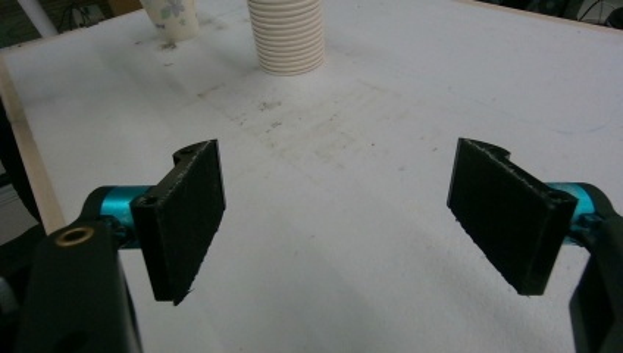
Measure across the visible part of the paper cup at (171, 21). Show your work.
Physical size: about 5.4 cm
Endpoints: (152, 21), (197, 21)
Apparent size = 197 - 152 = 45 px
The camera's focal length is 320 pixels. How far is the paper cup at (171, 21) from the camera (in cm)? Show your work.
Depth = focal length * physical size / apparent size = 320 * 5.4 / 45 = 38.4 cm
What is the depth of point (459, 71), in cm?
30.6
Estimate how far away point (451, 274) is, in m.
0.17
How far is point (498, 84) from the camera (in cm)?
28.4
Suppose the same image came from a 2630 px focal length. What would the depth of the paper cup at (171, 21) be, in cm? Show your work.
Depth = focal length * physical size / apparent size = 2630 * 5.4 / 45 = 315.6 cm
